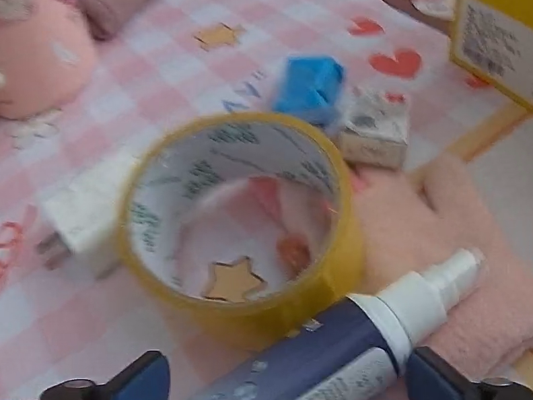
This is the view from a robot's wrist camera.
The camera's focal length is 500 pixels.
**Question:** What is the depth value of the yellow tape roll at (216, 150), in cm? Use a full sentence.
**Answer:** Looking through the camera, the yellow tape roll at (216, 150) is about 20.7 centimetres away.

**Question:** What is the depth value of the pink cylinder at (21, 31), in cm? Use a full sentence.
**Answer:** Looking through the camera, the pink cylinder at (21, 31) is about 25.6 centimetres away.

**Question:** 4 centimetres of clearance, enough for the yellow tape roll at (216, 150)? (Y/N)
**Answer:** N

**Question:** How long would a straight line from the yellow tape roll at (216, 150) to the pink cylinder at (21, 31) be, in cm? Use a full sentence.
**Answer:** distance from the yellow tape roll at (216, 150) to the pink cylinder at (21, 31) is roughly 16.7 centimetres

